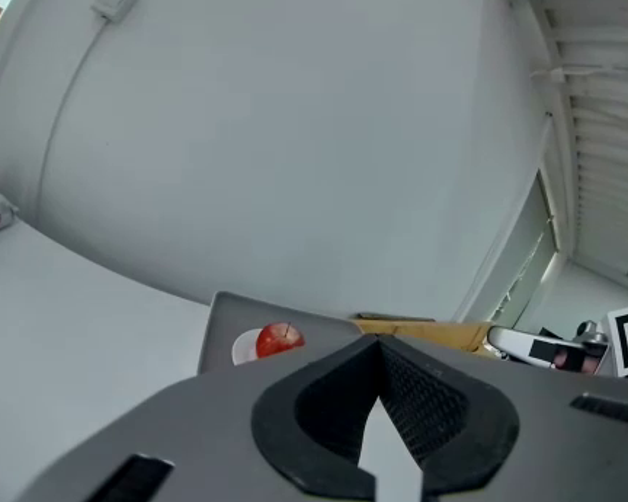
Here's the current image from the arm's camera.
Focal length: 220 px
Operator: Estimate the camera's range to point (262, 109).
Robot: Around 19.1 inches.
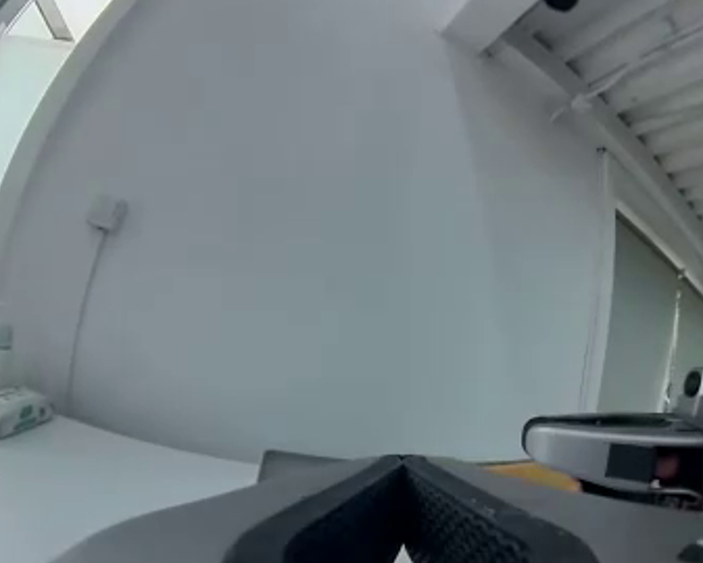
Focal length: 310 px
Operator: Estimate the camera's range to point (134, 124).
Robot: Around 31.0 inches.
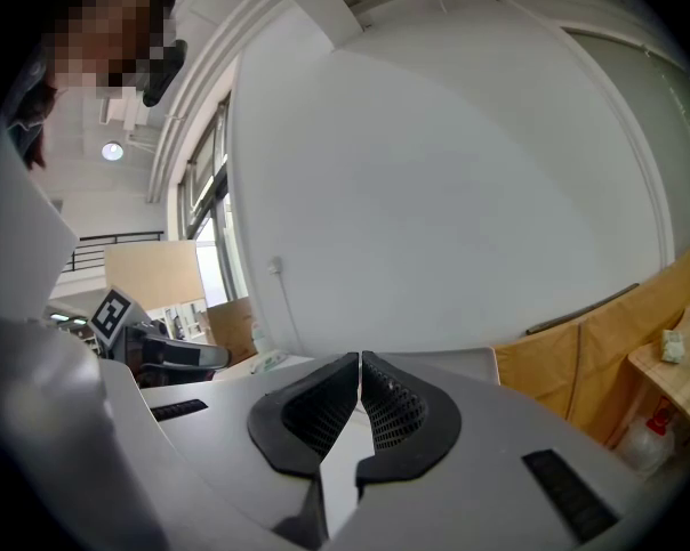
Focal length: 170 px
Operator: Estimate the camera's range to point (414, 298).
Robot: Around 24.2 inches.
